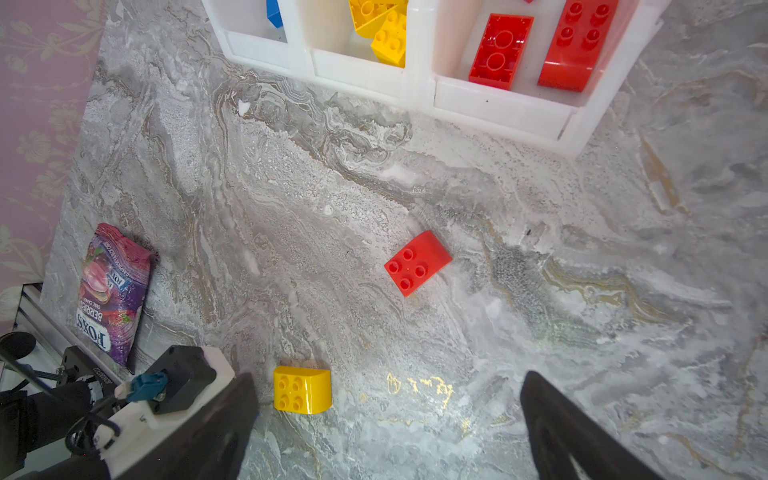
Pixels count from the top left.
<question>If the red lego at (420, 261) and the yellow lego at (302, 385) traded places in a tray, with the yellow lego at (302, 385) moving to where the red lego at (420, 261) is, which way in the image would the yellow lego at (302, 385) move, left or right?</question>
<answer>right</answer>
<question>Is this statement false or true: the red lego at (420, 261) is not to the right of the yellow lego at (302, 385)?</question>
<answer>false</answer>
